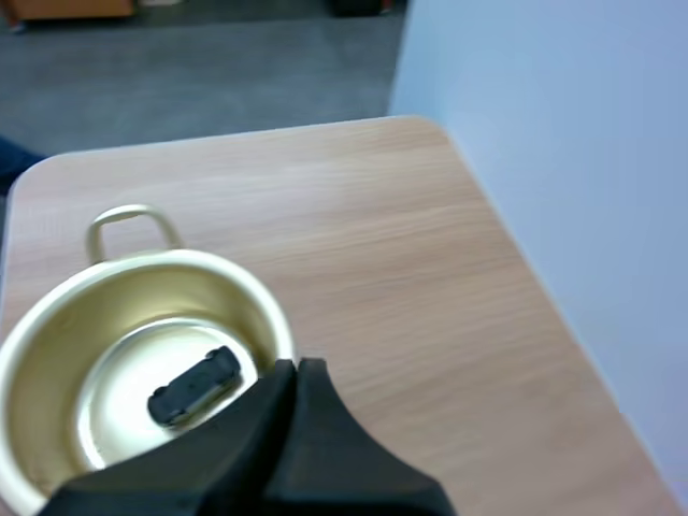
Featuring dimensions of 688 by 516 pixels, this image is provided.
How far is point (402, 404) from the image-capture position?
0.325 meters

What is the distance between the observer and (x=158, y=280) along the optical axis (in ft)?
0.974

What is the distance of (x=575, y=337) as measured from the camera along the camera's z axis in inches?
14.29

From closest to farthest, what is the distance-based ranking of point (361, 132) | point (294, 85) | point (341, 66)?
point (361, 132), point (294, 85), point (341, 66)

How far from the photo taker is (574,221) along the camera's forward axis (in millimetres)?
339

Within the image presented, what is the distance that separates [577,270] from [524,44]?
0.645 ft

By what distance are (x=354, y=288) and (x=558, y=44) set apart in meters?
0.254

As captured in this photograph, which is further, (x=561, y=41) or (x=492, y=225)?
(x=492, y=225)

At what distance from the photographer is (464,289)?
0.392 m

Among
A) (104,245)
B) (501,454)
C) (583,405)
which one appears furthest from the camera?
(104,245)

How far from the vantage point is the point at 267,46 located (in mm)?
1916

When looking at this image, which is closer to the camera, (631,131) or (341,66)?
(631,131)

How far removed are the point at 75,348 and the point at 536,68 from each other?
16.30 inches

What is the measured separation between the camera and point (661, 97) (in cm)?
25.4

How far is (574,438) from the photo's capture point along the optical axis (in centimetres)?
32.7

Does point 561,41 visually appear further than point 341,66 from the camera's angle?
No

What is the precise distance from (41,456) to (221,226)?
22.2cm

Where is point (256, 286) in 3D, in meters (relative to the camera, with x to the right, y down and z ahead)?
(-0.061, 0.016, 0.283)

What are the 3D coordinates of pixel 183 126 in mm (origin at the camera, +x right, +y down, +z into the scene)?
(-617, -514, 1565)

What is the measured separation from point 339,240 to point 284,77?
63.76 inches

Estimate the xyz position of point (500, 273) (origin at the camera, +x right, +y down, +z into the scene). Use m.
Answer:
(0.150, 0.011, 0.407)

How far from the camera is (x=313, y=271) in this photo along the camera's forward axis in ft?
1.253

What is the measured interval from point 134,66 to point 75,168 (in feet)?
5.340
